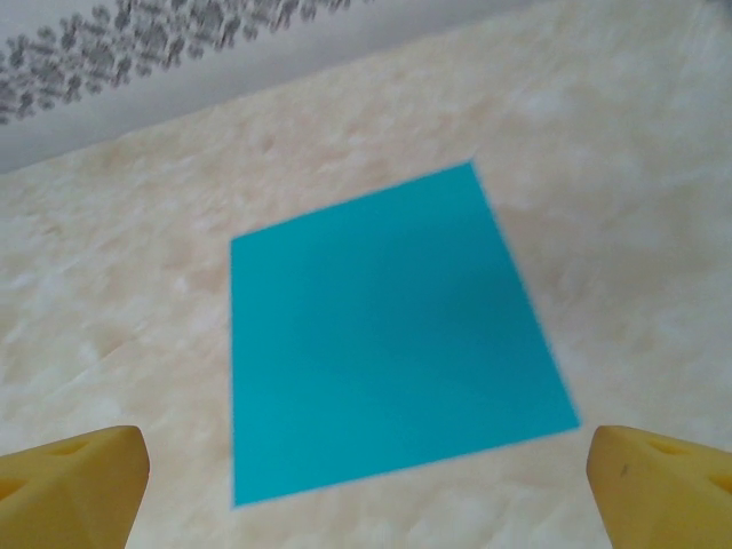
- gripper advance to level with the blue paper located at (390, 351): 15.8 cm
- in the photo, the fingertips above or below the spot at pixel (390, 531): above
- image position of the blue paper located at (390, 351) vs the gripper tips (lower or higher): higher
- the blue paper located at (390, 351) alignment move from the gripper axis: right: 1.5 cm / down: 8.6 cm
